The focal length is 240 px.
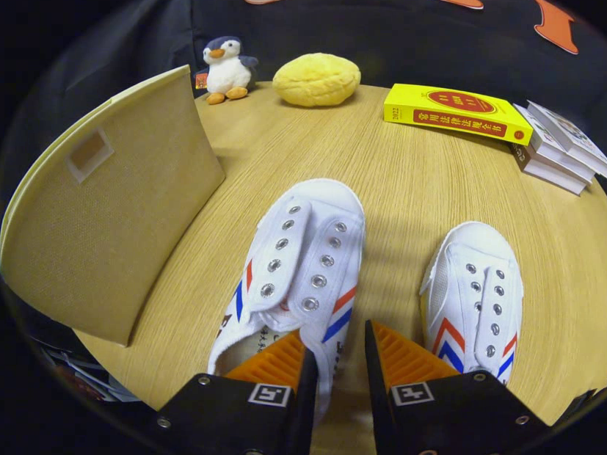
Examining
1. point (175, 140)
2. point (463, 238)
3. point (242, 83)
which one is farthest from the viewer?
point (242, 83)

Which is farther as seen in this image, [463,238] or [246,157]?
[246,157]

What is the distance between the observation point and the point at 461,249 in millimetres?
154

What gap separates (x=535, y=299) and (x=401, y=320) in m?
0.160

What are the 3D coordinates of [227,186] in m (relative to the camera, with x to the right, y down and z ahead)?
(-0.103, -0.063, 0.310)

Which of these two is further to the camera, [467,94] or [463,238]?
[467,94]

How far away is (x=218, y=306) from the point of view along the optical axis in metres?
0.208

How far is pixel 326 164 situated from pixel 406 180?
10.9 cm

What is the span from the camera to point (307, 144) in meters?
0.345

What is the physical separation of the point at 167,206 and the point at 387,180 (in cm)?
25.4

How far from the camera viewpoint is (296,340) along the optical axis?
123 millimetres

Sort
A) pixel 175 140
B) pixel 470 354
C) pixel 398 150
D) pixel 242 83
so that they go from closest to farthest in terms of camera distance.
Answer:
1. pixel 470 354
2. pixel 175 140
3. pixel 398 150
4. pixel 242 83

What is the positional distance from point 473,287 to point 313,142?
30.9cm

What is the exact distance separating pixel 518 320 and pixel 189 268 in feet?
1.011

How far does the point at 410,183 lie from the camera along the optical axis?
0.271 metres

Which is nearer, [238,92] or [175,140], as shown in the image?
[175,140]

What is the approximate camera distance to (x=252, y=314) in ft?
0.444

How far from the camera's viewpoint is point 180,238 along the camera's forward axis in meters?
0.257

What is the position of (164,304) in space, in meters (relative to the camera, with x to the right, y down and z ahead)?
(-0.150, 0.090, 0.212)

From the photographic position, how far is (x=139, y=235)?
18.8 centimetres

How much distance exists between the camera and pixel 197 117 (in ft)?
0.709

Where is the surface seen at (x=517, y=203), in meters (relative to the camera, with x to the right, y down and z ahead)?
(0.281, -0.038, 0.226)

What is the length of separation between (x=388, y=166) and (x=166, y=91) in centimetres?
28.1
